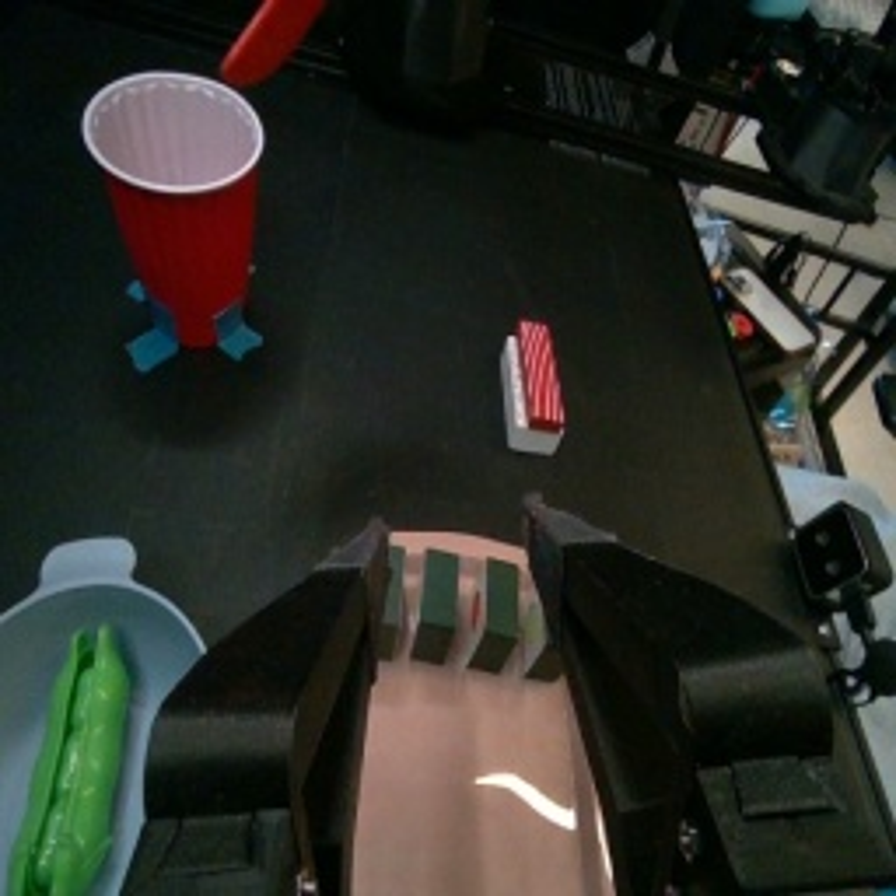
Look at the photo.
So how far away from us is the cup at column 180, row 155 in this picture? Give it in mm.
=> Around 380 mm.
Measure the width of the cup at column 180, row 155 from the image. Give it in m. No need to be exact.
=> Around 0.09 m.
